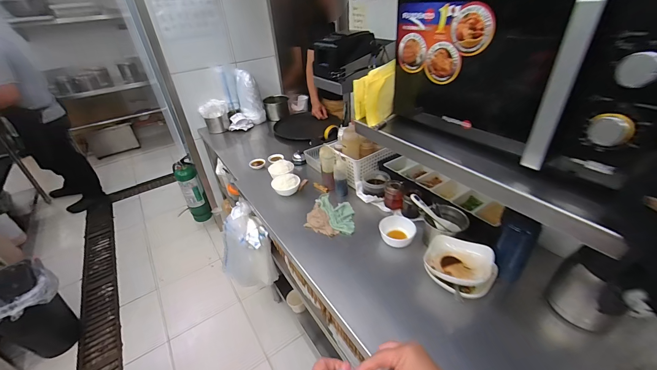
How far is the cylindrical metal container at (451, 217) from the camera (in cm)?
85.3
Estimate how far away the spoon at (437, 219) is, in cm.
84.0
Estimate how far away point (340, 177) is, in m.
1.042
